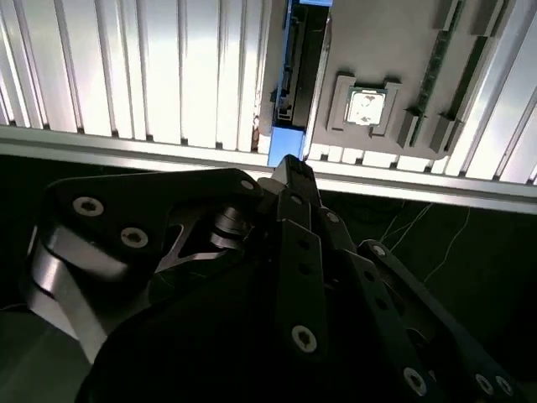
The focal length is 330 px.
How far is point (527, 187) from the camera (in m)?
0.381
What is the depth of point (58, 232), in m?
0.070
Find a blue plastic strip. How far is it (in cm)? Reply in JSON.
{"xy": [286, 140], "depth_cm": 20.4}
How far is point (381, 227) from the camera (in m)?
1.412
